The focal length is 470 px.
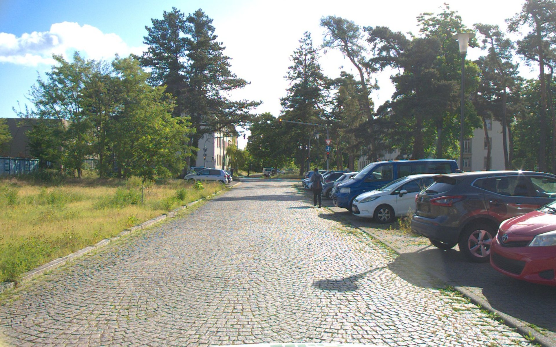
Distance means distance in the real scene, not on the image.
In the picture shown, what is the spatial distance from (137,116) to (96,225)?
1053 inches

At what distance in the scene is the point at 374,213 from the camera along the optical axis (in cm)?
1478

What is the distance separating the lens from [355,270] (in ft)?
24.1

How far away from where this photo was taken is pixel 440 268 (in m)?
7.77

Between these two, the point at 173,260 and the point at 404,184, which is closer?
the point at 173,260

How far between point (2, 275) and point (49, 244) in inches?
84.2

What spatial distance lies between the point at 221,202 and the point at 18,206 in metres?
8.38

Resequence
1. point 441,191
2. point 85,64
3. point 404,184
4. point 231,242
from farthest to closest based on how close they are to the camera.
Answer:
point 85,64
point 404,184
point 231,242
point 441,191

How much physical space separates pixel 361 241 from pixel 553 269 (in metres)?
5.13

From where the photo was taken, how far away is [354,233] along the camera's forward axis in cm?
1222

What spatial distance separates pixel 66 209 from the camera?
15199mm

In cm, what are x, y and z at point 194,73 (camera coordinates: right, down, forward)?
(-1136, -1201, 6042)

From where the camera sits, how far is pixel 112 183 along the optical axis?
1382 inches

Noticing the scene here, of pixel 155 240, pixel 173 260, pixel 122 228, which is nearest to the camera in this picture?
pixel 173 260

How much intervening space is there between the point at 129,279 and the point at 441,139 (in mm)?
51012

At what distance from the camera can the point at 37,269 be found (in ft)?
23.3

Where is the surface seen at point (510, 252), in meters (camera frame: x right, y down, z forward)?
(3.14, 1.08, 6.45)

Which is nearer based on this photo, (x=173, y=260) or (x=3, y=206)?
(x=173, y=260)

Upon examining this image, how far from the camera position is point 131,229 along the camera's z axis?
11.7m

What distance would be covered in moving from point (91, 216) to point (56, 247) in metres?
5.66

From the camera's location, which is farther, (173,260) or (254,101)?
(254,101)

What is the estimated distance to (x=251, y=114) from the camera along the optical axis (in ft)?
200

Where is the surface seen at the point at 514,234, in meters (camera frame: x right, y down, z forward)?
(3.19, 0.84, 6.44)
